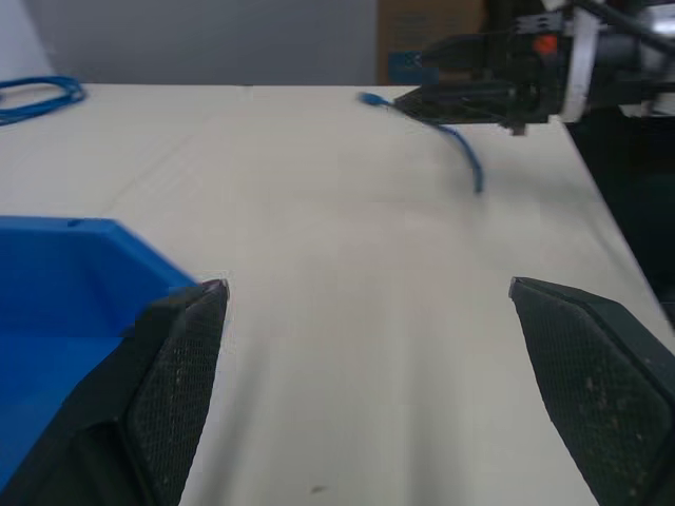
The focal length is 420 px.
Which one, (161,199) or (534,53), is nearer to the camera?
(534,53)

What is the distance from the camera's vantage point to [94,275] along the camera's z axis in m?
0.20

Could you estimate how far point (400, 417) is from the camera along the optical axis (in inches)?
7.75

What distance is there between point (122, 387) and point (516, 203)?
0.34 m

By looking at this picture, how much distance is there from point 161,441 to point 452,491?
0.14 meters

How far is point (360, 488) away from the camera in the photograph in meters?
0.17

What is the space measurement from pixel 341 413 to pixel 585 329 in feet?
0.48

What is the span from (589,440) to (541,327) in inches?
0.94

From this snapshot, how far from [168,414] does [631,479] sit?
0.07 m

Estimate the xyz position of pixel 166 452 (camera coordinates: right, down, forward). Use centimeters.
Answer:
(-2.8, 3.2, 6.6)

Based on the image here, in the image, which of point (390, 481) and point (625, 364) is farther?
point (390, 481)

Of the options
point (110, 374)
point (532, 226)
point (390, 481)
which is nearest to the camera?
point (110, 374)

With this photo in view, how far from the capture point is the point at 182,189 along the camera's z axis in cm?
37.9

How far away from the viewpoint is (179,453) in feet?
0.23

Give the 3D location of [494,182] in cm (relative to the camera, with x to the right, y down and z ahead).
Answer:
(13.7, -6.3, 36.3)

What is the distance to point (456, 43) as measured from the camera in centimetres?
30.4

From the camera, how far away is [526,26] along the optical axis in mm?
256

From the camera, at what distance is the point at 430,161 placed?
0.39 meters

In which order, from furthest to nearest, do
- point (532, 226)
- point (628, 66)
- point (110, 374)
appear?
point (532, 226) > point (628, 66) > point (110, 374)

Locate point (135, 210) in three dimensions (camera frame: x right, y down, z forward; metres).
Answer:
(-0.172, -0.038, 0.352)

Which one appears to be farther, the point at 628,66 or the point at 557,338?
the point at 628,66

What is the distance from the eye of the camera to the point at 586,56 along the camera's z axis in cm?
23.7

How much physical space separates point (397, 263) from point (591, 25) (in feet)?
0.59
